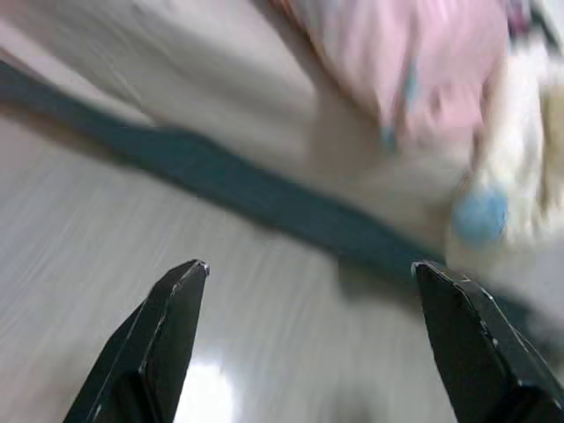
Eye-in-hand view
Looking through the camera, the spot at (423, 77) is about 467 mm away.
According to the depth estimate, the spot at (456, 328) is 86 mm from the camera.
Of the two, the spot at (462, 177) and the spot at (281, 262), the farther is the spot at (281, 262).
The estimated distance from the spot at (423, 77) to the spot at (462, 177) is 168 mm.
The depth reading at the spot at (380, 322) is 844 mm.
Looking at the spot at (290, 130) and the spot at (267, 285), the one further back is the spot at (267, 285).
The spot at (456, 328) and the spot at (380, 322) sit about 819 mm from each other.
